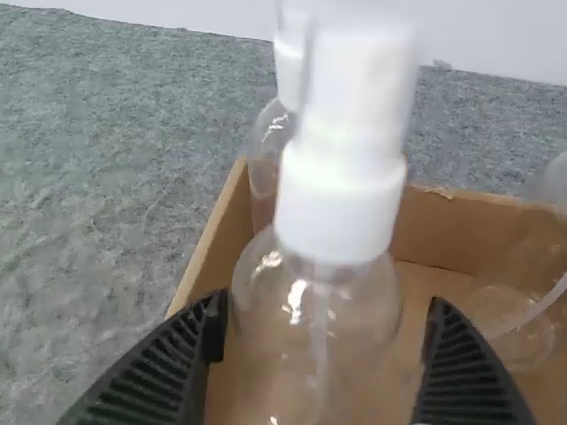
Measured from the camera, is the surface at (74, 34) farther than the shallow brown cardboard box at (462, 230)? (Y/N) Y.
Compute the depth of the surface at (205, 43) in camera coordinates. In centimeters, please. Approx. 34.0cm.
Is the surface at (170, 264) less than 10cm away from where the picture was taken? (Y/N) N.
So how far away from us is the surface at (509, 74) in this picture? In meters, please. Approx. 0.316m.
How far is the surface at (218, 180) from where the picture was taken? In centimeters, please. Approx. 25.4cm.
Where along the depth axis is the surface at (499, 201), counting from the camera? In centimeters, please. Approx. 18.6cm.
